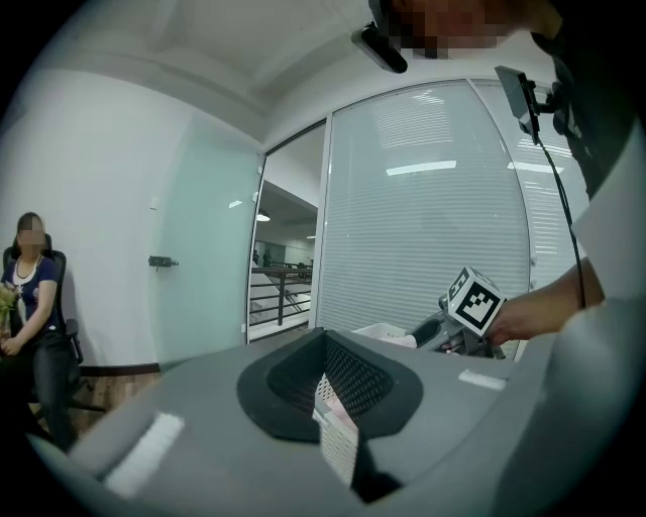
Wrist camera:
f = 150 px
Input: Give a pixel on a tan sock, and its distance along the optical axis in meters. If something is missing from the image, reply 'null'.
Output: null
